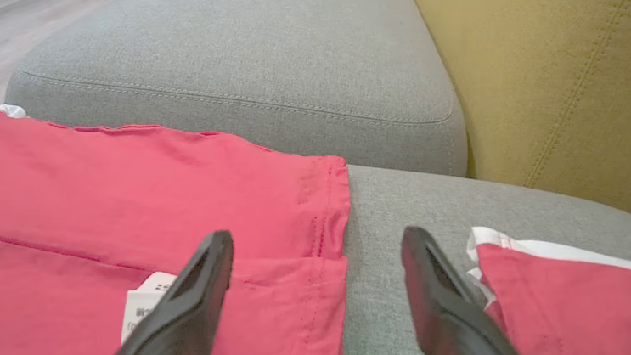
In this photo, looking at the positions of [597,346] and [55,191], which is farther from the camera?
[55,191]

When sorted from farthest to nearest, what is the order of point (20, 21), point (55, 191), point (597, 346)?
point (20, 21), point (55, 191), point (597, 346)

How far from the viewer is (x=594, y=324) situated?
0.142m

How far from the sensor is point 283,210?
216mm

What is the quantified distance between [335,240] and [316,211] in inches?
0.88

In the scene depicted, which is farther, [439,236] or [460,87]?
[460,87]

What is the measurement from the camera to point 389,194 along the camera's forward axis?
0.892 ft

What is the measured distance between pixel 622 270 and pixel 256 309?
0.156 metres

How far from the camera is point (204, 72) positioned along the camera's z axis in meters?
0.464

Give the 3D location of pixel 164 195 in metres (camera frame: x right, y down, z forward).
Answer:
(-0.083, 0.010, 0.228)

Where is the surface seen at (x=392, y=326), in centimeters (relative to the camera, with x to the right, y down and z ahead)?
(3.3, 6.3, 17.3)

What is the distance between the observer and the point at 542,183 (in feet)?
1.354

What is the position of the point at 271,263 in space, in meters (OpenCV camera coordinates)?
(-0.019, 0.038, 0.181)

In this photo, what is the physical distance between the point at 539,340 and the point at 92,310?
0.159 m

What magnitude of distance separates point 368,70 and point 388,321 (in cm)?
37.3

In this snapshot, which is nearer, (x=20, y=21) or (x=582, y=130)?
(x=582, y=130)

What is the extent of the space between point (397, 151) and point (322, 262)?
29.3 centimetres

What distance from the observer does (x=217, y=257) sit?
9.2 centimetres

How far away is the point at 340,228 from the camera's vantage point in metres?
0.199

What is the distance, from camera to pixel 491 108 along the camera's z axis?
480 millimetres

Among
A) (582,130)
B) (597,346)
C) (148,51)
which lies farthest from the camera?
(148,51)

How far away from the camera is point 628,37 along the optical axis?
32.9 centimetres

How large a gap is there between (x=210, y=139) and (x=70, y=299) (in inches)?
5.94
